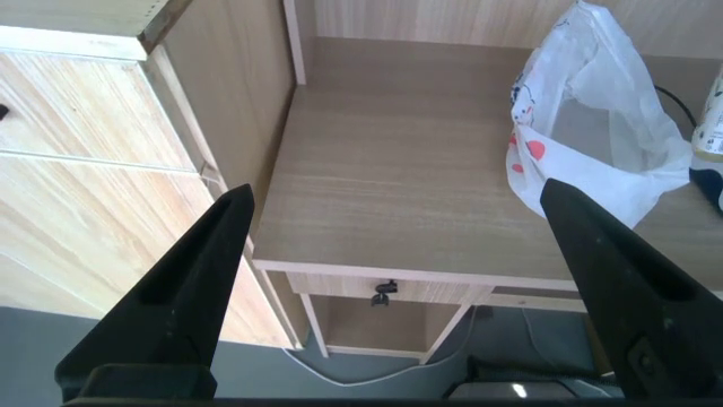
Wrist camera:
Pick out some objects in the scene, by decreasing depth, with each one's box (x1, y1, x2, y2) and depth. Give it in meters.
1. white plastic bag: [506, 1, 691, 227]; 0.588 m
2. wooden cabinet: [253, 0, 723, 363]; 0.490 m
3. wooden cabinet: [0, 0, 307, 348]; 0.327 m

